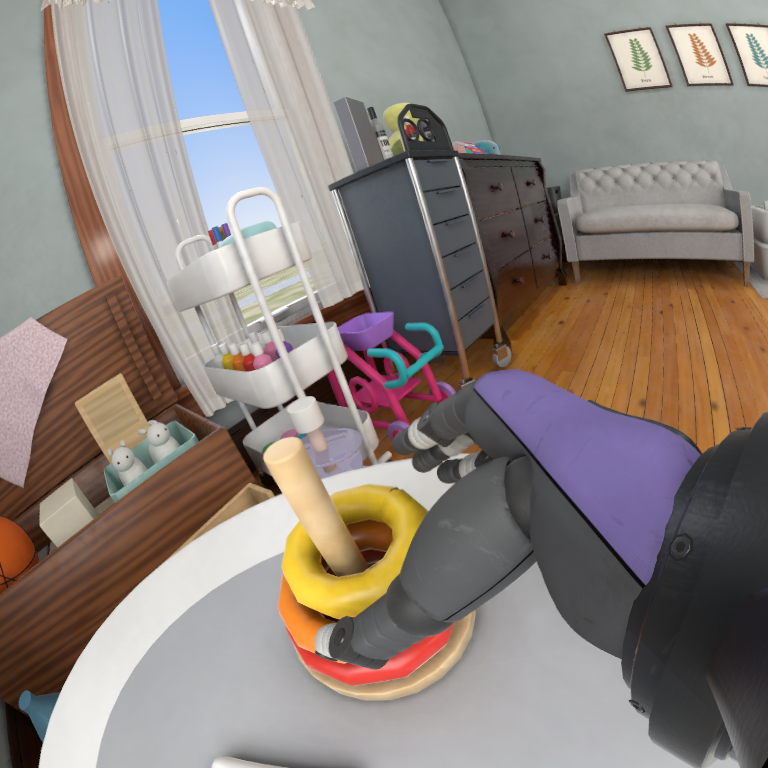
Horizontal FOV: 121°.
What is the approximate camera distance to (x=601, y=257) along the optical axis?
1.935 metres

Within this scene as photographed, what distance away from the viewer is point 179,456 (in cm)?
62.7

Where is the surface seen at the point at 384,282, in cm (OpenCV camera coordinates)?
(0.2, -36.1, 126.1)

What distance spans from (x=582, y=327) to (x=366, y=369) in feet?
3.675

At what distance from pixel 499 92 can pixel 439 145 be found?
2223 millimetres

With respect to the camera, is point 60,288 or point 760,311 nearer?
point 60,288

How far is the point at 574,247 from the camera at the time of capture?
2006 mm

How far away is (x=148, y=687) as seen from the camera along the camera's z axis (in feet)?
0.538

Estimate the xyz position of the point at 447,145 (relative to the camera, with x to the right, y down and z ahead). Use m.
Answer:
(0.220, -0.826, 1.062)

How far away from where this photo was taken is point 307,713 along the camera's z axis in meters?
0.147

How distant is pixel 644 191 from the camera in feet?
6.051

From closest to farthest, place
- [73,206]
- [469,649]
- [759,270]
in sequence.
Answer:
[469,649] → [73,206] → [759,270]

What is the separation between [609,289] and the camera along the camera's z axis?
189.8cm

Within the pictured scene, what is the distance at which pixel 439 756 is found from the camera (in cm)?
11.1

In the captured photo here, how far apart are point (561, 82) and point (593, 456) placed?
3.315 metres

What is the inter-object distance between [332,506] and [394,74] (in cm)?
246.5

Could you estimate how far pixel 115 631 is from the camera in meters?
0.215

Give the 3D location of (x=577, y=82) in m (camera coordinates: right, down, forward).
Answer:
(1.498, -2.335, 1.846)

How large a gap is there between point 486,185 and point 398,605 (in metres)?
1.600

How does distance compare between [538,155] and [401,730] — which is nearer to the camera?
[401,730]

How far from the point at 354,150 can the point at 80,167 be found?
899 millimetres

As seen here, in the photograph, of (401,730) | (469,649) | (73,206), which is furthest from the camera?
(73,206)

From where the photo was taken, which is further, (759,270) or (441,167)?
(759,270)
